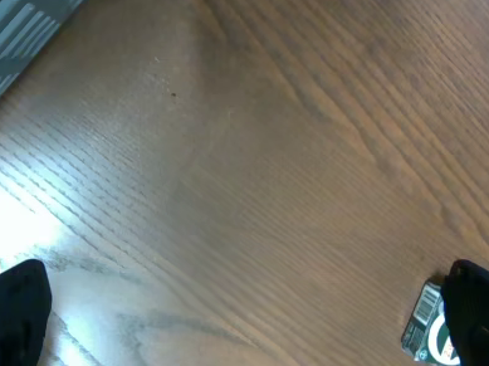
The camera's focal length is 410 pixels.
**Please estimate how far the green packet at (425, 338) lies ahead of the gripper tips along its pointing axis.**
172 mm

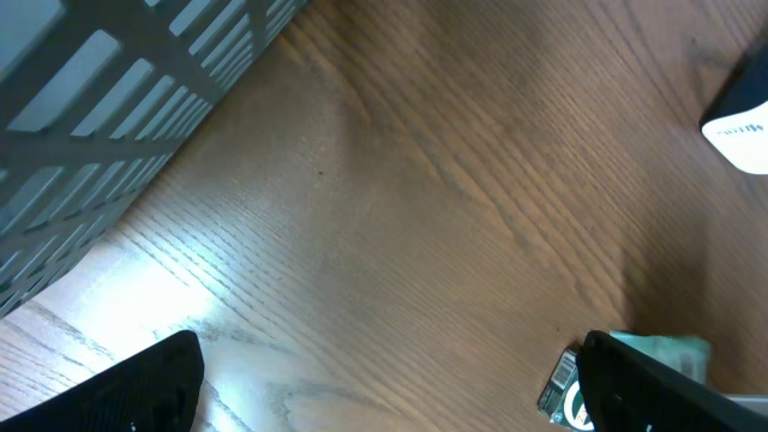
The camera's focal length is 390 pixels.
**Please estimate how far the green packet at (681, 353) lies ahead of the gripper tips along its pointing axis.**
226 mm

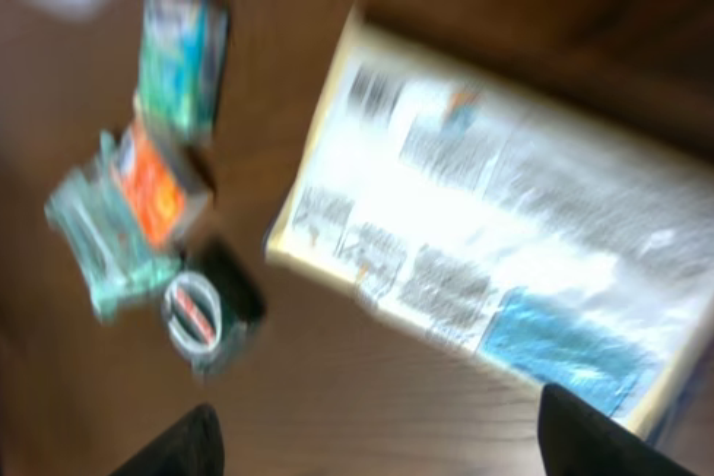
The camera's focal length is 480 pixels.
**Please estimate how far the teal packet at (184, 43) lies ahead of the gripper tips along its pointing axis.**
242 mm

